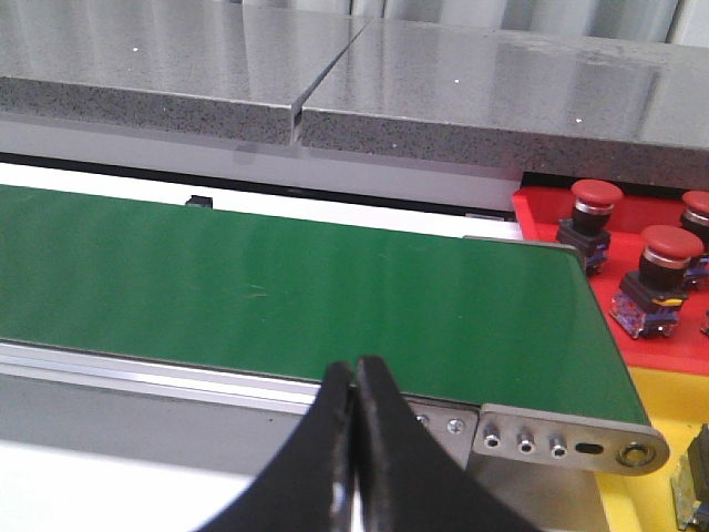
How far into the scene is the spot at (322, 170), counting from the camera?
Maybe 0.550 m.
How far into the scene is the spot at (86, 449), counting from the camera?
Maybe 0.291 m.
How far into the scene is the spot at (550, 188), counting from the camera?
Maybe 0.521 m.
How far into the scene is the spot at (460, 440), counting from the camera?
Maybe 0.247 m.
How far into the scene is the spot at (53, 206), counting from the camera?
Maybe 0.368 m.
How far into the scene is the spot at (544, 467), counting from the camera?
Maybe 0.295 m.
